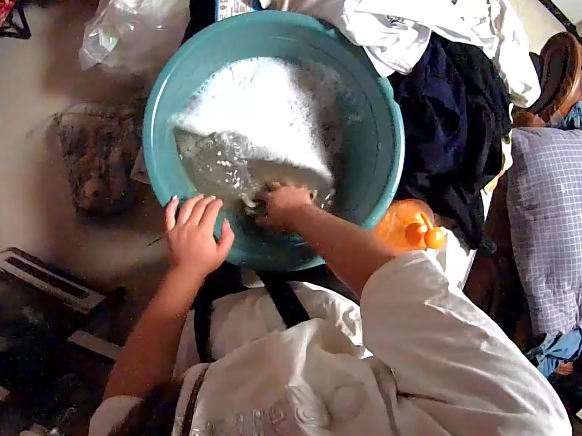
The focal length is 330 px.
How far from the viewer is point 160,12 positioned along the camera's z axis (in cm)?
64.0

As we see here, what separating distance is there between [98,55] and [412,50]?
803 mm

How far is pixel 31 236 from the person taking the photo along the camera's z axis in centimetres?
98.4

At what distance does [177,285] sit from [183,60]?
338 mm

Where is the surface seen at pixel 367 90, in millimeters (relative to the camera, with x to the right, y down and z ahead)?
(139, -223, 549)

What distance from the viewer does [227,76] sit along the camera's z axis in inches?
22.12

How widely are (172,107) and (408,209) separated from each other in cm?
42.0

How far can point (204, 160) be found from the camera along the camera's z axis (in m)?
0.552

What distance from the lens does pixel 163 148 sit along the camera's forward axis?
479 mm

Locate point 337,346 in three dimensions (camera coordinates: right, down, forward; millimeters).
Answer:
(43, 116, 284)

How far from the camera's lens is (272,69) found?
588 millimetres

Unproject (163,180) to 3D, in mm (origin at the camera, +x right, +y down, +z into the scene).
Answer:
(-187, -56, 465)

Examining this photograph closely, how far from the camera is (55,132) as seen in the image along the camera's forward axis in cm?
96.9

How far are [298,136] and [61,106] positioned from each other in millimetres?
1015

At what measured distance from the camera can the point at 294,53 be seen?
555 mm

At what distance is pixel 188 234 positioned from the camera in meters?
0.441

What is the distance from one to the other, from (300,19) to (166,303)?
1.561 ft
